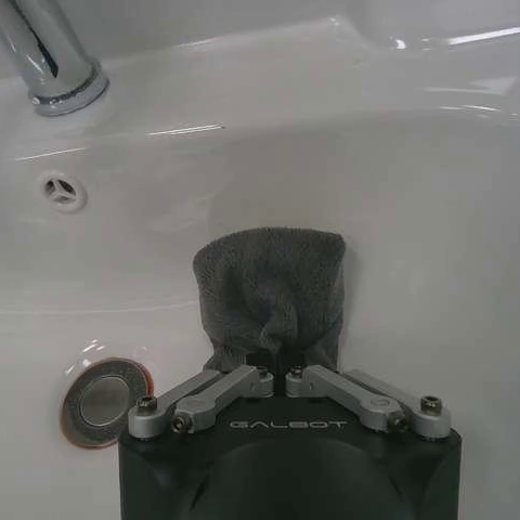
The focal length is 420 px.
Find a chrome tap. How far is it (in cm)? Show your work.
Pixel: (64, 78)
Endpoints: (13, 61), (70, 26)
Size in the image = √((70 − 13)² + (61 − 26)²) = 67 px
Physical size ≈ 3.8 cm
Distance from the camera = focal length × physical size ÷ size in the image = 420 × 3.8 ÷ 67 = 23.8 cm
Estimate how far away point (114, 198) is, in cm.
24.5
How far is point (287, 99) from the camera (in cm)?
22.2
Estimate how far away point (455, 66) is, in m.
0.20
